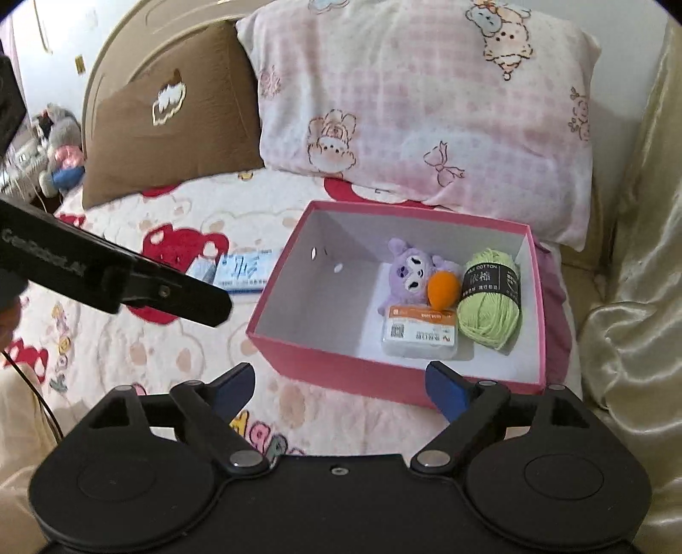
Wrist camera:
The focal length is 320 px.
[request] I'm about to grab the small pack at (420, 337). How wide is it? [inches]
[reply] 2.4 inches
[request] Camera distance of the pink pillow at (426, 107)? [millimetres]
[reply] 425 millimetres
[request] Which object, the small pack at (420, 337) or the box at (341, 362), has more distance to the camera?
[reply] the small pack
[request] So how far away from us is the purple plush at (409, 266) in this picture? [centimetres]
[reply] 39.6 centimetres
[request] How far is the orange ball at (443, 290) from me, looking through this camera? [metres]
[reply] 0.358 metres
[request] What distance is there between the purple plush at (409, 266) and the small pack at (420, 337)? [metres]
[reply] 0.096 metres
